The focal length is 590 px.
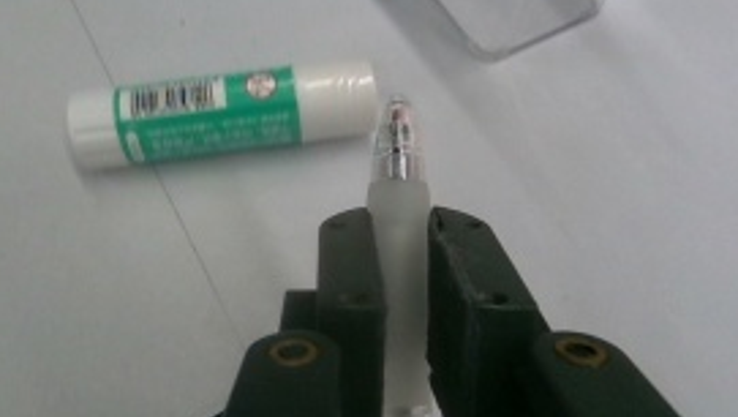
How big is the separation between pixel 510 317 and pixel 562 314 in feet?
0.403

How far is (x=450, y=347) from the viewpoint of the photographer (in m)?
0.084

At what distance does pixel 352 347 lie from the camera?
7.7 cm

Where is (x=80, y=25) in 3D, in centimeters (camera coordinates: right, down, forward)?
(-11.1, -7.0, 22.4)

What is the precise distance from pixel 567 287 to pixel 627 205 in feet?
0.126

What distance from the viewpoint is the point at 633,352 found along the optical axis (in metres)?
0.184

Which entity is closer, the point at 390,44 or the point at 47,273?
the point at 47,273

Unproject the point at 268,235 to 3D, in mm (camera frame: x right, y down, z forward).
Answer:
(-33, 9, 192)

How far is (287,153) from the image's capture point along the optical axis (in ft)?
0.672

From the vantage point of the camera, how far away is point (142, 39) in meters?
0.223

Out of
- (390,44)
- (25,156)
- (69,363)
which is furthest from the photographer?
(390,44)

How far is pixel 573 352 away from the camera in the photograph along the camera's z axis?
0.071 metres

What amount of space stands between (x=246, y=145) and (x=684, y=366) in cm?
15.4

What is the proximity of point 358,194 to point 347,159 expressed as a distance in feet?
0.045

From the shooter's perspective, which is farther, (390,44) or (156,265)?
(390,44)

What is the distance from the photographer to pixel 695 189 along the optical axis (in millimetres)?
209

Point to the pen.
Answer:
[393, 159]

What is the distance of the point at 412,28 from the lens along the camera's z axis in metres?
0.231
